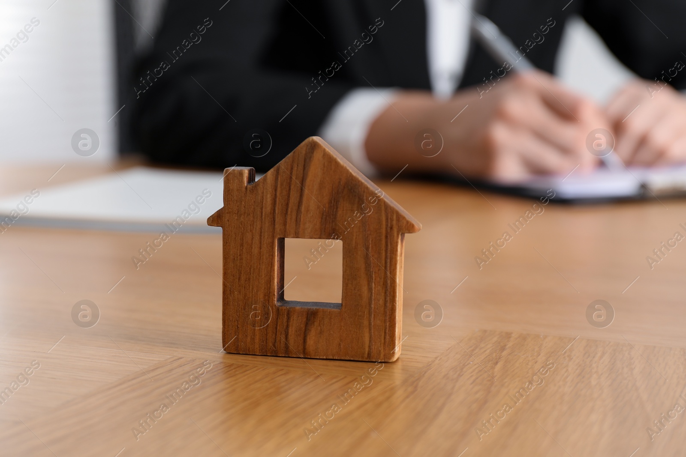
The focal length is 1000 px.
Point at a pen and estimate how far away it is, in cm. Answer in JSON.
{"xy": [518, 64], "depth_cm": 62.2}
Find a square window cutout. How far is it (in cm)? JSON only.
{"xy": [311, 273], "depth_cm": 37.7}
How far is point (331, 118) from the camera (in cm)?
62.5
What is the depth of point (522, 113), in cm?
56.1
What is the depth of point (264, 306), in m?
0.31
